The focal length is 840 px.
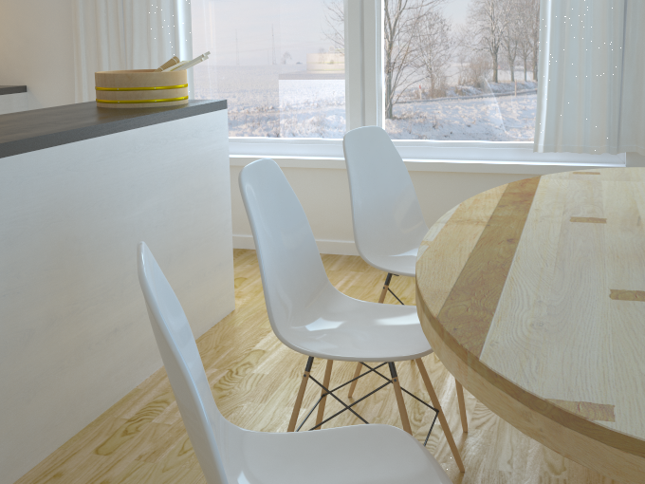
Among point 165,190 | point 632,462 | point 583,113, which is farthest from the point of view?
point 583,113

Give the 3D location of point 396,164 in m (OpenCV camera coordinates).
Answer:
(0.26, -0.28, 3.00)

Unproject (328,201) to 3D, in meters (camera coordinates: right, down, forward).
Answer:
(0.03, -0.23, 4.69)

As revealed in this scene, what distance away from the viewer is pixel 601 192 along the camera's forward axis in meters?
2.56

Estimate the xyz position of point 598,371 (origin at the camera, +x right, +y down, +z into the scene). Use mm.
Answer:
(402, 188, 1245)

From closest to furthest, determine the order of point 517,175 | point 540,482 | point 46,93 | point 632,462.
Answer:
point 632,462 < point 540,482 < point 517,175 < point 46,93

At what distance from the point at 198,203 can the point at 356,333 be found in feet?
4.55

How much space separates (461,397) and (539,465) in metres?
0.32

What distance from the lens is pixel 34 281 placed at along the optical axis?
7.98 ft

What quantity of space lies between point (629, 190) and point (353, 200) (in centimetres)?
86

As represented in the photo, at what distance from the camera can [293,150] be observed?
4.74m

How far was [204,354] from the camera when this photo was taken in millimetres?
3321

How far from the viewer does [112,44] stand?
4772mm

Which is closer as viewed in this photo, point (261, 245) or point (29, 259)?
point (261, 245)

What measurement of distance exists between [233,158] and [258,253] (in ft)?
9.12

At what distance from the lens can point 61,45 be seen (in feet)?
16.3

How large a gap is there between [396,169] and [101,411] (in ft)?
4.26

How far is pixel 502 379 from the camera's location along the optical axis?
4.07 feet

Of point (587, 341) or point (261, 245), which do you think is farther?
point (261, 245)

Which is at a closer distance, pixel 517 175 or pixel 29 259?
pixel 29 259

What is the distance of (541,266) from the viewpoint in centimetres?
179

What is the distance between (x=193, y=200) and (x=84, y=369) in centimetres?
90

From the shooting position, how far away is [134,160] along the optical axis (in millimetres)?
2912
